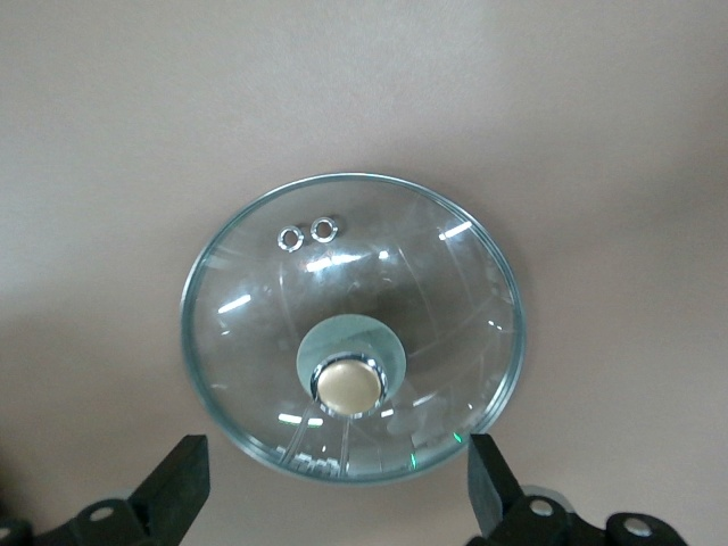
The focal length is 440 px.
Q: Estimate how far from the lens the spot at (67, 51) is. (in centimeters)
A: 25.0cm
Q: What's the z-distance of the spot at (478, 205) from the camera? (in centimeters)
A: 28.2cm
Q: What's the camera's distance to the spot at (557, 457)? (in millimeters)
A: 343mm
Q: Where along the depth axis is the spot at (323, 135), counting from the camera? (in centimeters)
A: 26.7cm
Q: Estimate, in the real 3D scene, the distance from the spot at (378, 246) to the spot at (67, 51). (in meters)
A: 0.213m
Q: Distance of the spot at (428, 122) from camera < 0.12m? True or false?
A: False
